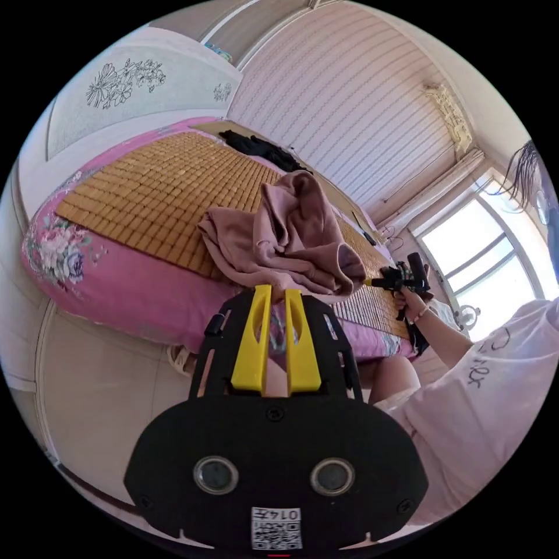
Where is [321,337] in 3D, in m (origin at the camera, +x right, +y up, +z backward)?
(0.020, -0.027, -0.081)

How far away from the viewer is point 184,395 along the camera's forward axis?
1.524ft

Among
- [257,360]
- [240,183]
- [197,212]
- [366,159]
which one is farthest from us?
[366,159]

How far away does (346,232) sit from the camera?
89.3 centimetres

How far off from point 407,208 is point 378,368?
7.222ft

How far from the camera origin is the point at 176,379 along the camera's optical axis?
478 millimetres

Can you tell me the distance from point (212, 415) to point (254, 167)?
33.73 inches

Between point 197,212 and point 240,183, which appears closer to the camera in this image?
point 197,212

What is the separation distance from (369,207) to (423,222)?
2.486ft

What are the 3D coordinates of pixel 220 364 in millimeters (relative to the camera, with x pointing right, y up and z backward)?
(-28, -36, -66)

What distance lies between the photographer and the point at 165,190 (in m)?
0.302

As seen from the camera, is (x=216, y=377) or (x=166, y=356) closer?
(x=216, y=377)

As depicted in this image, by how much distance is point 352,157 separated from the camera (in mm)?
1371

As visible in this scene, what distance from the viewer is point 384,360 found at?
525mm

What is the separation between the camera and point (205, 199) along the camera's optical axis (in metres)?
0.367

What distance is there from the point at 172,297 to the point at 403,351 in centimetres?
98.7

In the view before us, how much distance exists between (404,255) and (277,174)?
1941mm

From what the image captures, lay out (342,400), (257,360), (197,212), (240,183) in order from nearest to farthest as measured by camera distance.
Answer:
(342,400), (257,360), (197,212), (240,183)

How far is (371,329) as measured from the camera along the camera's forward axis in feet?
1.739

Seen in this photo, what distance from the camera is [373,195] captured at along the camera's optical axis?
5.693ft

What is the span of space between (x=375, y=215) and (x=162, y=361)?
2.630 metres

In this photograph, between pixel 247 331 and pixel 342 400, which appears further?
pixel 247 331

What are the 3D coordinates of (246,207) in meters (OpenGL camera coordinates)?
(-0.108, 0.231, -0.447)
